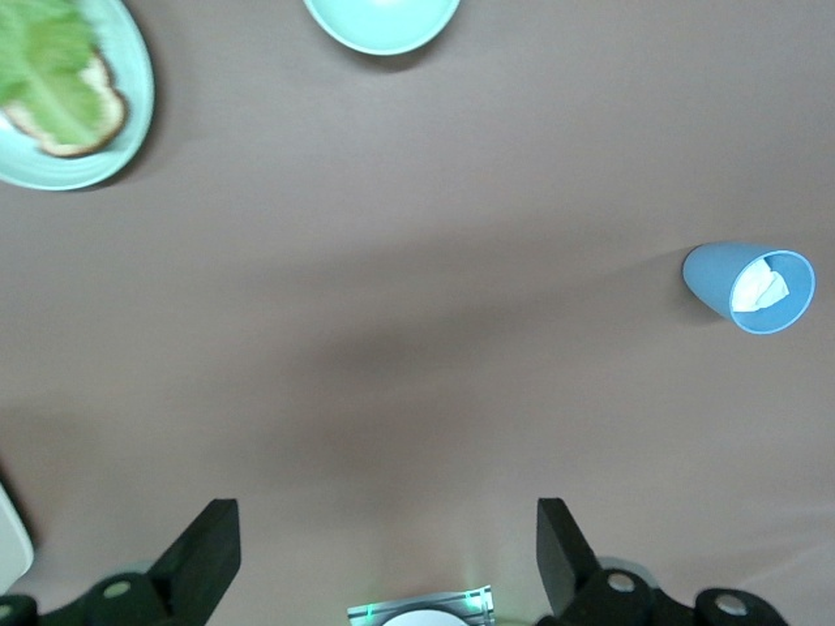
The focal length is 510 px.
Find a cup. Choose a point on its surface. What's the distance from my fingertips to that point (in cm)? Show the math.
Where the fingertips would meet: pixel (389, 509), depth ≈ 16.4 cm
Cup: pixel (714, 266), depth ≈ 48.9 cm
Ahead = object depth - fingertip depth = 48.9 - 16.4 = 32.5 cm
Right of the fingertips ≈ 29.6 cm
Down from the fingertips ≈ -11.3 cm
Straight-line distance = √(ahead² + right² + down²) = √(32.5² + 29.6² + (-11.3)²) = 45.4 cm
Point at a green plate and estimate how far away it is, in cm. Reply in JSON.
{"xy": [28, 166], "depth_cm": 47.3}
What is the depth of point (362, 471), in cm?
61.4
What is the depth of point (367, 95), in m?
0.476
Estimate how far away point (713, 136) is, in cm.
50.5
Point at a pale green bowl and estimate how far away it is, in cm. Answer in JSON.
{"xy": [375, 26], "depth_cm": 44.7}
